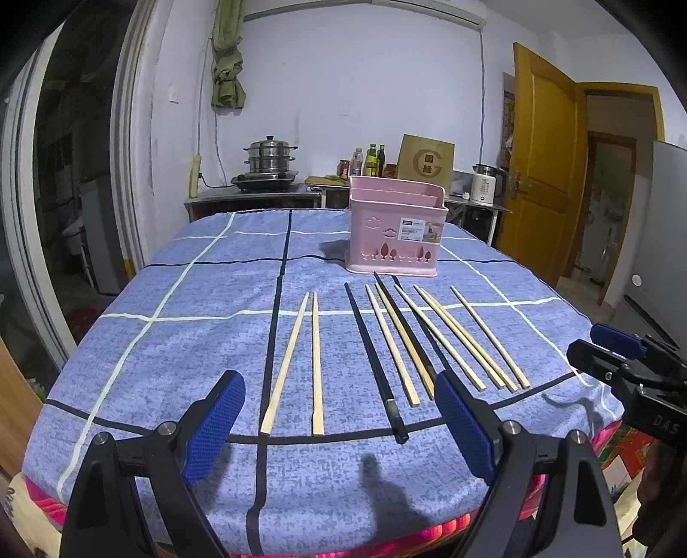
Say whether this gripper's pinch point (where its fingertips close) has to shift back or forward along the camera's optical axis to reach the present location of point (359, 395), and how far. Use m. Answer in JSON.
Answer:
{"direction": "forward", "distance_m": 0.069}

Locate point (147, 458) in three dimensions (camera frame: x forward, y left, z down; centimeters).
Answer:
(4.9, 5.4, 4.4)

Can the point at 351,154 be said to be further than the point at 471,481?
Yes

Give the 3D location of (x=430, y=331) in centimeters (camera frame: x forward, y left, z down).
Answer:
(27.7, -9.9, 3.4)

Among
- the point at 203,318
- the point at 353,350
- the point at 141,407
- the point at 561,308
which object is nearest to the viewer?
the point at 141,407

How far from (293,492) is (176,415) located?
4.24 inches

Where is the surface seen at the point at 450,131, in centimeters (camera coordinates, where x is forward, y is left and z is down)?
(144.1, -76.4, -117.6)

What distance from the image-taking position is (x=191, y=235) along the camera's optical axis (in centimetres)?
52.8

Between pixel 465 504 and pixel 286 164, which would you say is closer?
pixel 465 504

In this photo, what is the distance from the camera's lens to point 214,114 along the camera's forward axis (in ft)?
4.08

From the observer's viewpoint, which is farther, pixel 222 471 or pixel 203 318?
pixel 203 318

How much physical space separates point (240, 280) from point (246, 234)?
224mm

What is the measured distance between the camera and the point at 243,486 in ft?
0.41

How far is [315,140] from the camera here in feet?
4.89

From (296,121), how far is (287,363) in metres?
1.72

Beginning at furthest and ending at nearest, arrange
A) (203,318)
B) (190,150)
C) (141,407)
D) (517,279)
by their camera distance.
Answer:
(190,150) > (517,279) > (203,318) > (141,407)

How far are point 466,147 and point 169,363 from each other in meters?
2.02

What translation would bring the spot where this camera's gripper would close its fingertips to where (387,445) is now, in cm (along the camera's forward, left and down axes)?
(2.9, -3.3, 6.5)

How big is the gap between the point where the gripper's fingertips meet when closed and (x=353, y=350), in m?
0.12

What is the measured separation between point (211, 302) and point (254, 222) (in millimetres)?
373

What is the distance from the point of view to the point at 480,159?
153.2cm

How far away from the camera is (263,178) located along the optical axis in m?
1.22

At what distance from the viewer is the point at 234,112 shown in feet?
4.38

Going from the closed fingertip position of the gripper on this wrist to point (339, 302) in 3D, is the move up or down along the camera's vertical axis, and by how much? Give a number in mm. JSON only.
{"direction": "up", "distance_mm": 32}

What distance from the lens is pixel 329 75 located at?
4.118ft

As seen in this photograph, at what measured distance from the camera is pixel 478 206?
1249 millimetres

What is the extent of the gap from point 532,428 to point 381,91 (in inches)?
74.27
